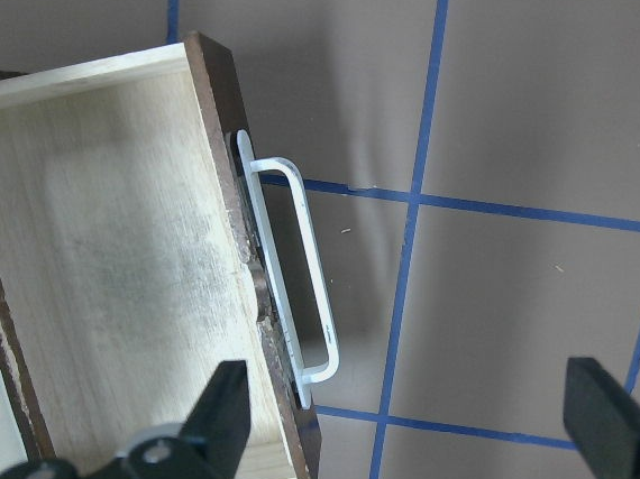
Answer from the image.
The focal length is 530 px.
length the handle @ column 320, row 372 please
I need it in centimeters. 16.2 centimeters or so.
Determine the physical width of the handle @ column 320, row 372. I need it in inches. That'd be about 1.4 inches.
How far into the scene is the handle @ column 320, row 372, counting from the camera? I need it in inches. The camera is 14.9 inches from the handle @ column 320, row 372.
